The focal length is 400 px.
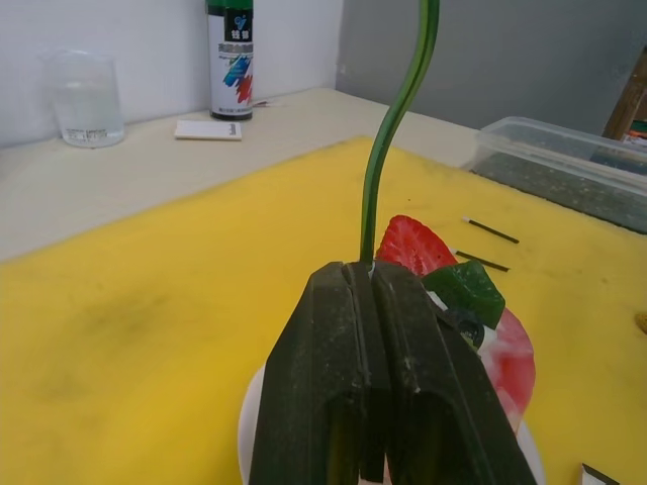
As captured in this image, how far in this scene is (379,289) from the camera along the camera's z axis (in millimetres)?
76

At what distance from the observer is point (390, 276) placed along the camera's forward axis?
0.258ft

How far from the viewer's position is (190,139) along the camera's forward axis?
1.673 ft

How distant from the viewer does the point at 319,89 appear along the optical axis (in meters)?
0.834

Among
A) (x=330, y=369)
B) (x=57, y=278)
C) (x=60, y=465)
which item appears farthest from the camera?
(x=57, y=278)

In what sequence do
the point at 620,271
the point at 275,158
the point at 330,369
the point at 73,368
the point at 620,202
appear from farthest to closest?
the point at 275,158 → the point at 620,202 → the point at 620,271 → the point at 73,368 → the point at 330,369

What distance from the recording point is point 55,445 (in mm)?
161

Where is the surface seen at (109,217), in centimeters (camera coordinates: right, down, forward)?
(-18.0, -2.0, 33.2)

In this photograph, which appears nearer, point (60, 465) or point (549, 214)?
point (60, 465)

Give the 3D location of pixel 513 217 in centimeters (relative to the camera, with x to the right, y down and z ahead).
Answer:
(17.8, -2.3, 37.5)

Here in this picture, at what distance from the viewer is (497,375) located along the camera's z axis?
11.9 cm

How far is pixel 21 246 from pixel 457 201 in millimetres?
370

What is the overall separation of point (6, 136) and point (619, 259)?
2.027 ft

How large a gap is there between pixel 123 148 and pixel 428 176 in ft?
1.152

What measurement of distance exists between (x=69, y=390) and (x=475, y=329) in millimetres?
180

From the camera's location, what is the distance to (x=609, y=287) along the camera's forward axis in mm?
293

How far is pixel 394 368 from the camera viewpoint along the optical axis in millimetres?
60

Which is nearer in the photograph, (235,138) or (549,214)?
(549,214)

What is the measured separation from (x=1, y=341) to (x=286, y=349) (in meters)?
0.212

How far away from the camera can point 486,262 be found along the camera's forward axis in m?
0.302

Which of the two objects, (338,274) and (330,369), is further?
(338,274)

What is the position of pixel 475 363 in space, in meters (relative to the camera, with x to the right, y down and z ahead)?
(0.024, 0.020, 0.064)

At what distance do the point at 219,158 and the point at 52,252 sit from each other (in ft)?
0.763
